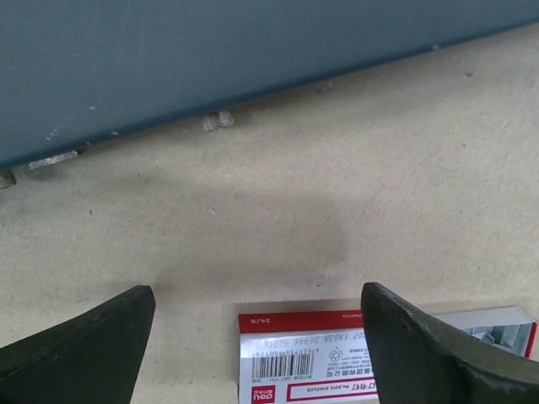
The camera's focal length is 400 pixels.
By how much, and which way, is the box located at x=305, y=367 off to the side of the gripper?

right by 0.019 meters

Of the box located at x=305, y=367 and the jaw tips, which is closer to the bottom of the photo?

the box located at x=305, y=367

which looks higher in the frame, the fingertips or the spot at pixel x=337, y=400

the fingertips

